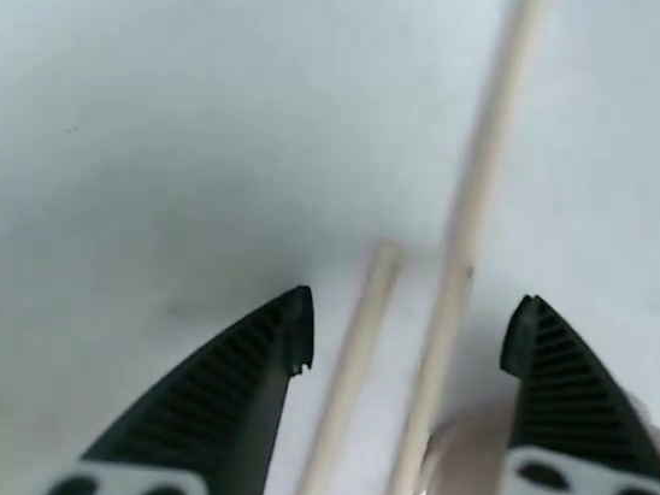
camera depth of the spot at 70,253	118 millimetres
estimated depth of the spot at 299,189	125 millimetres
range to the spot at 207,482	80 millimetres
measured depth of the spot at 437,78	131 millimetres
